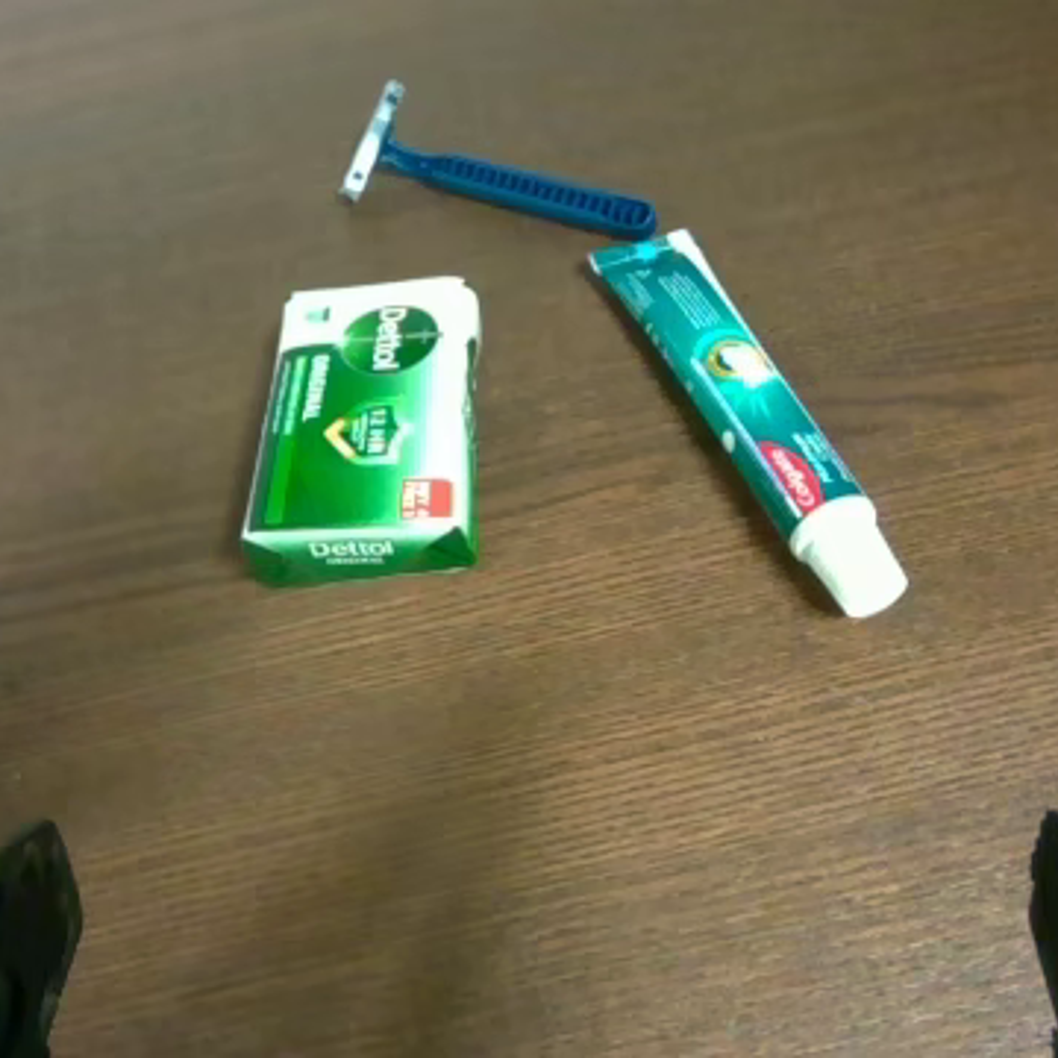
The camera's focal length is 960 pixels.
For the green packet, the width is 5.6 cm.
Side to side, the width of the toothpaste tube seen at x=659, y=274 is about 2.3 cm.
